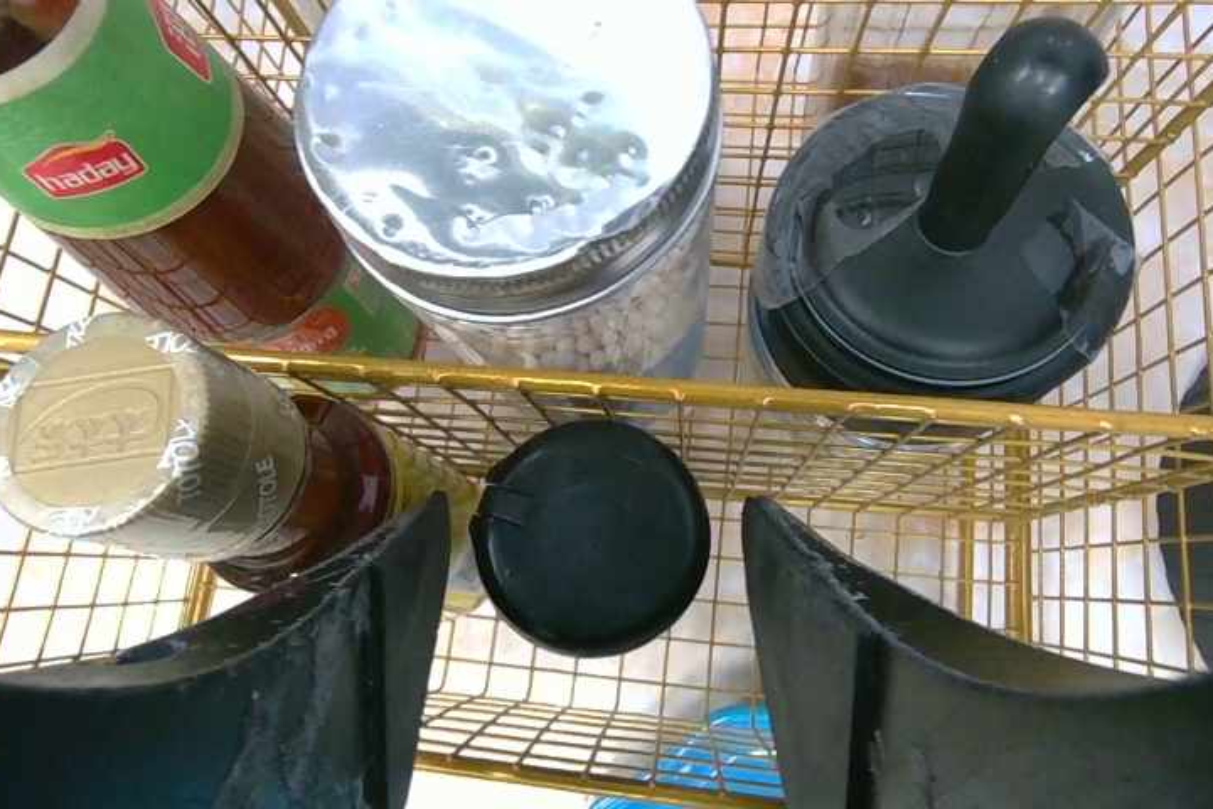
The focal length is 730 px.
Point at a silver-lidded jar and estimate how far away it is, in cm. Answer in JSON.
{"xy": [507, 152], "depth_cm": 9.2}
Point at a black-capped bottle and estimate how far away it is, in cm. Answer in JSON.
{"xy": [592, 506], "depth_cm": 12.7}
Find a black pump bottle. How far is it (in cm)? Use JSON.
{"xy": [945, 253], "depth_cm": 11.9}
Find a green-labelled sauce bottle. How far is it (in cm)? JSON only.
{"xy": [154, 152], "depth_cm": 11.0}
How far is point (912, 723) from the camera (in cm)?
6.8
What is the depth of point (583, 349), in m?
0.12
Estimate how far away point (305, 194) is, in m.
0.14
